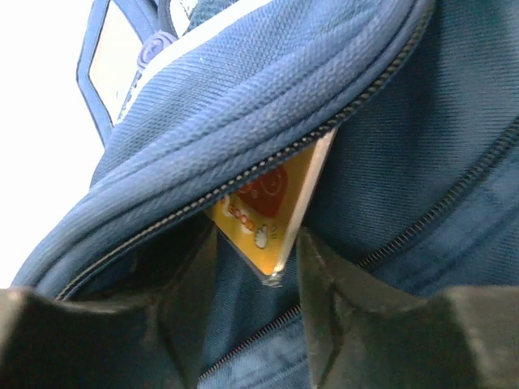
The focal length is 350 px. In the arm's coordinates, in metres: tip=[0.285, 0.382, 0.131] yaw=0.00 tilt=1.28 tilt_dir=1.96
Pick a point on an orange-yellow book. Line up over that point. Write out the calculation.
Orange-yellow book: pixel (268, 211)
Where the gripper would land: (254, 235)
Gap right in the image ≈ 0.026 m
Gap up in the image ≈ 0.006 m
Image right, in the arm's axes = (cos(yaw), sin(yaw)) = (cos(0.00), sin(0.00)) = (1.000, 0.000)
Image up, in the arm's axes = (-sin(yaw), cos(yaw)) = (0.000, 1.000)
Move = gap right · image right + gap up · image up = 0.026 · (1.000, 0.000) + 0.006 · (0.000, 1.000) = (0.026, 0.006) m
Target = tip + move = (0.285, 0.382) + (0.026, 0.006) = (0.311, 0.388) m
Distance to move = √(0.026² + 0.006²) = 0.027 m
Lined up before moving (within 0.02 m)? 0.027 ≥ 0.02, so no
